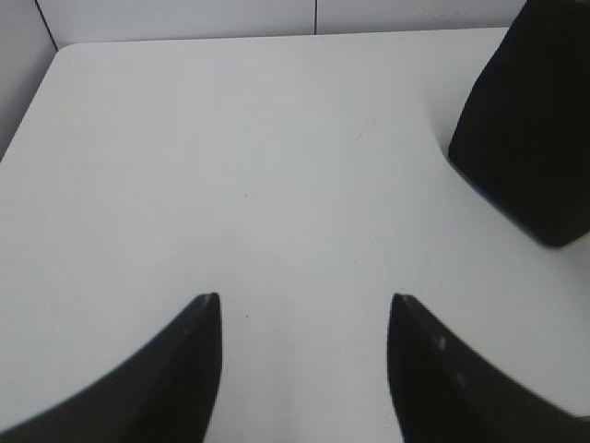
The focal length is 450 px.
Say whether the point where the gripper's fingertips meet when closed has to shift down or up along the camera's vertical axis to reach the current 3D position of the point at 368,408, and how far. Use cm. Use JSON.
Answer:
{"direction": "down", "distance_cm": 10.1}

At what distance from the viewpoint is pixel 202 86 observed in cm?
56.6

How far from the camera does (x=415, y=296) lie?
36.4cm

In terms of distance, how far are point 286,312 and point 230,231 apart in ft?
0.315

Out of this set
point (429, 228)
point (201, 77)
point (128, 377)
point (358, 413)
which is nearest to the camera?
point (128, 377)

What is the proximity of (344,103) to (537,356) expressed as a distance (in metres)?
0.340

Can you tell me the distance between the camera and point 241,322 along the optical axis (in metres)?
0.345

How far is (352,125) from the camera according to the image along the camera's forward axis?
519mm

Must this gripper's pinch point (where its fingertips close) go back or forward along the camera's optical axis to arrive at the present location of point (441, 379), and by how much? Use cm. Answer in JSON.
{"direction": "back", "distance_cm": 3.9}

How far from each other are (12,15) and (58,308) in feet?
1.335

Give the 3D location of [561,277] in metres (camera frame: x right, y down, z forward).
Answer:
(0.220, 0.057, 0.381)

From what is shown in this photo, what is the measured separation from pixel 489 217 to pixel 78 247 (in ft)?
1.210

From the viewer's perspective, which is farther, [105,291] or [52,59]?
[52,59]

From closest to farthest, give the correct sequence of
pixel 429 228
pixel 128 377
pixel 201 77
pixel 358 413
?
pixel 128 377
pixel 358 413
pixel 429 228
pixel 201 77

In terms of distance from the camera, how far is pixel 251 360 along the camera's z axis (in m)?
0.325

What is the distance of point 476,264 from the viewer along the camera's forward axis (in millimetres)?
388

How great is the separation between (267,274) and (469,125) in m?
0.237

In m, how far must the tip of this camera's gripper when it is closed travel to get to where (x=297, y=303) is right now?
0.242

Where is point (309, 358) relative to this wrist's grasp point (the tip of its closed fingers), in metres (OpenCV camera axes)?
(0.006, 0.075, 0.207)

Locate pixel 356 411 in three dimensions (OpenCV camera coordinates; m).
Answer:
(0.039, 0.135, 0.303)

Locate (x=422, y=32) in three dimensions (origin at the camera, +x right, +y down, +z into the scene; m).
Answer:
(0.186, -0.262, 0.678)

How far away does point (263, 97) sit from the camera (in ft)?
1.814

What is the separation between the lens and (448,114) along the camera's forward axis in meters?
0.536

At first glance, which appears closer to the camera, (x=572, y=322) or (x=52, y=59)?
(x=572, y=322)

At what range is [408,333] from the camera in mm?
99

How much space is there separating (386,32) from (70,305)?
56.2 centimetres
